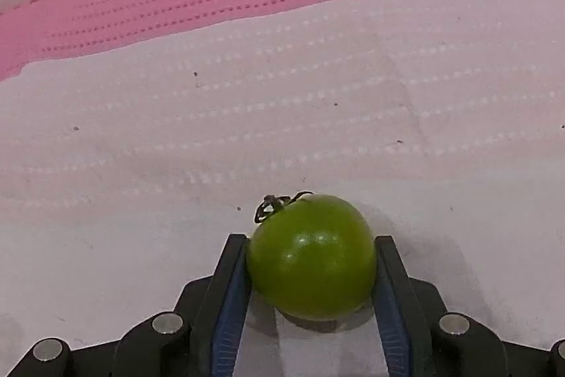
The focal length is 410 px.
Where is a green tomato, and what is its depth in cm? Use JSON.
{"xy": [312, 256], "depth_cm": 9.7}
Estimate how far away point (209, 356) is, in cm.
7.1
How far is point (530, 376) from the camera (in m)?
0.064
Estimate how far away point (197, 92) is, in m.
0.192
